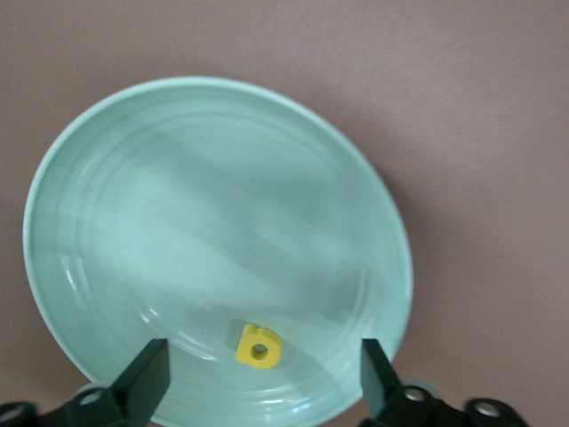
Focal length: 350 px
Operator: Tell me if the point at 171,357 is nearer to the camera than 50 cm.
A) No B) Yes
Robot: B)
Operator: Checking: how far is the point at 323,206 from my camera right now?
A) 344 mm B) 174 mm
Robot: B)
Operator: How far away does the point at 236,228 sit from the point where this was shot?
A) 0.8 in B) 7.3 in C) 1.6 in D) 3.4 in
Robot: B)
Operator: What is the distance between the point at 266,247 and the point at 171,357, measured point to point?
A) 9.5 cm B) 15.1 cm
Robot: A)
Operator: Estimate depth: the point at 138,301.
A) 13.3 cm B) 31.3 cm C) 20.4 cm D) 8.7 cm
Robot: C)
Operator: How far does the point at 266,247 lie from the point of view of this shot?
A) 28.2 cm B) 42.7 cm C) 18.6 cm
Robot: C)
